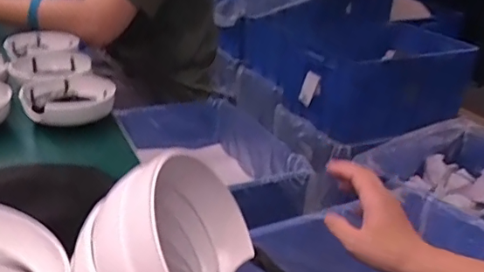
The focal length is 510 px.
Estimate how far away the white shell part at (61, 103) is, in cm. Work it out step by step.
Edge pixels: (19, 100), (116, 88)
True size: about 12.8 cm
Apparent size = sqrt((116 - 19)^2 + (100 - 88)^2) = 98 px
Depth = focal length * true size / apparent size = 510 * 12.8 / 98 = 66.6 cm
